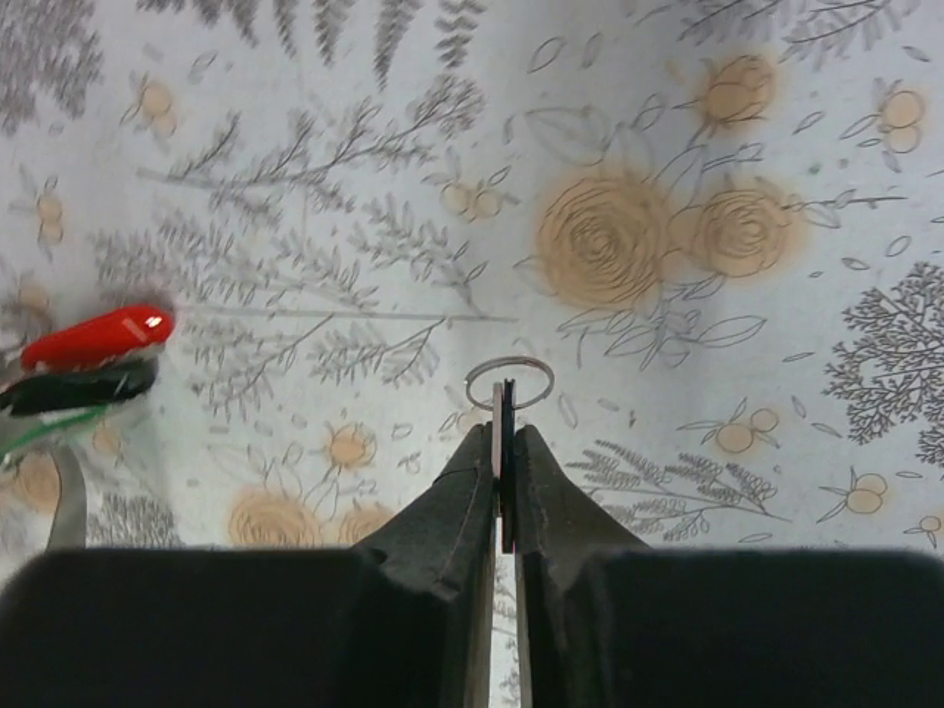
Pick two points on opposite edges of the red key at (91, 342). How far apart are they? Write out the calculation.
Actual size ≈ 5.6 cm
Endpoints: (22, 367), (171, 315)
Apparent size = sqrt((171 - 22)^2 + (367 - 315)^2) = 158 px
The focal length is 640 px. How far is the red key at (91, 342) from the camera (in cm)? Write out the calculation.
Depth = focal length * actual size / apparent size = 640 * 5.6 / 158 = 22.7 cm
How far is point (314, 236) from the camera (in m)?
0.213
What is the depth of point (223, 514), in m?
0.255
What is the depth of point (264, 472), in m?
0.245
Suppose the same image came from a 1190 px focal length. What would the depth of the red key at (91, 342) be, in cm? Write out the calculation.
Depth = focal length * actual size / apparent size = 1190 * 5.6 / 158 = 42.2 cm
